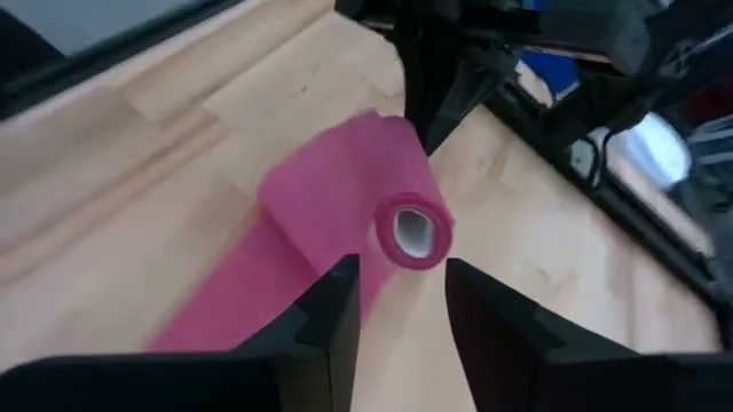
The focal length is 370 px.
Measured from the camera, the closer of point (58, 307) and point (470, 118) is point (58, 307).
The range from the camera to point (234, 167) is 25.9 centimeters.
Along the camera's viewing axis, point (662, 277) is 50.6 centimeters out.
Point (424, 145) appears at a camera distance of 22.7 centimeters.
